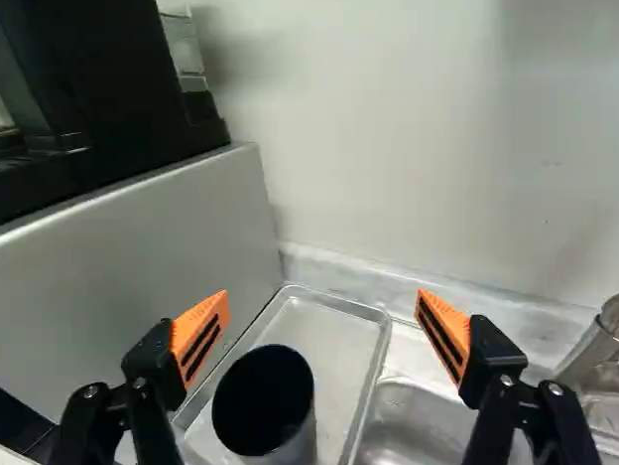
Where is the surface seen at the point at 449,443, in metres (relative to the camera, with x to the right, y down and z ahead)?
(0.230, 0.346, 0.358)

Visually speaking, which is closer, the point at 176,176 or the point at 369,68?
the point at 176,176

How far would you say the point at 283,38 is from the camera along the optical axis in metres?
0.349

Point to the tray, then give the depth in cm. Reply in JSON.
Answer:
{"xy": [325, 327], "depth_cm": 45.7}

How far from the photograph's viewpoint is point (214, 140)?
340 millimetres

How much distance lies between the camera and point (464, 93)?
28.4 cm

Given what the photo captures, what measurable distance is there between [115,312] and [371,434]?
44.2 cm

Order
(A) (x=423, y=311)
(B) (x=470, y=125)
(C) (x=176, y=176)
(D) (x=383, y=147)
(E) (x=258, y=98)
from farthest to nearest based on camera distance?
(E) (x=258, y=98) → (D) (x=383, y=147) → (B) (x=470, y=125) → (C) (x=176, y=176) → (A) (x=423, y=311)

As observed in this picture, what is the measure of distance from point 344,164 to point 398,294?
0.849 ft

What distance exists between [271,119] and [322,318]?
0.383m

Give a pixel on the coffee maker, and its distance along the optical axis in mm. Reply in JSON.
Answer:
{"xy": [103, 83], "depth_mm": 227}

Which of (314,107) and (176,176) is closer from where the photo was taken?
(176,176)

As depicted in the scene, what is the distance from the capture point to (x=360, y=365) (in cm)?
38.0

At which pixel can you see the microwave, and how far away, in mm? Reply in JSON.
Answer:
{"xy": [168, 252], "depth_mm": 272}

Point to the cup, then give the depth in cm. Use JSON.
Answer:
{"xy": [263, 401], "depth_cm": 26.3}

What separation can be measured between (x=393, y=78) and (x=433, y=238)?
245 mm

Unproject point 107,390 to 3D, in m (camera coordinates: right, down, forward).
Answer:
(-0.091, 0.072, 0.106)

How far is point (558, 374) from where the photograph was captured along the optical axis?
0.283m

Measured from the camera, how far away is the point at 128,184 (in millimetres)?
235

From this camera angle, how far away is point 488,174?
0.310 metres

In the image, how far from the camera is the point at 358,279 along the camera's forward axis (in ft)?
1.535
